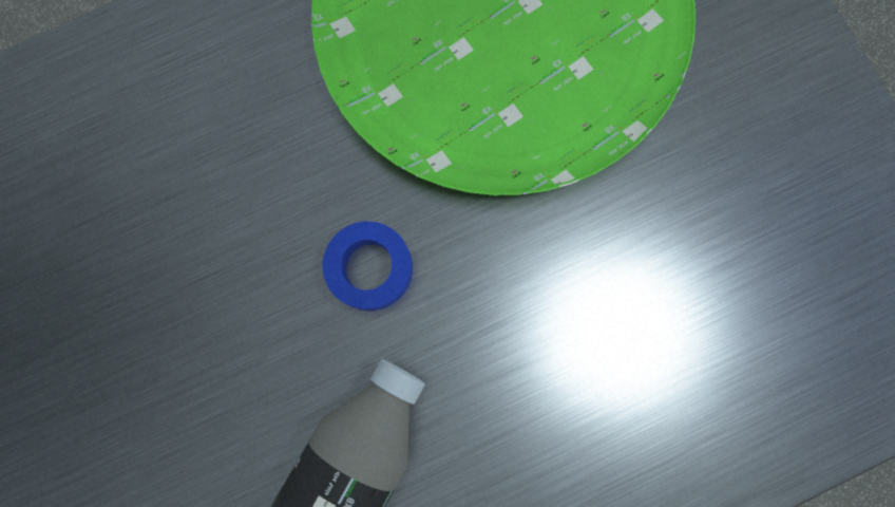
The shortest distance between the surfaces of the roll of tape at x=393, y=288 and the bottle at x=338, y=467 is 3.3 cm.
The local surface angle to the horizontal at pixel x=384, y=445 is 40 deg.
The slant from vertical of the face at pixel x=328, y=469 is 74 deg.
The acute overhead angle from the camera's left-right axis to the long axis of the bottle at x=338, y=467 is 61 deg.
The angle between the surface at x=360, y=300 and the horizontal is 0 deg.
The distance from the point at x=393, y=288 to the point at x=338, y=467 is 11.1 cm.
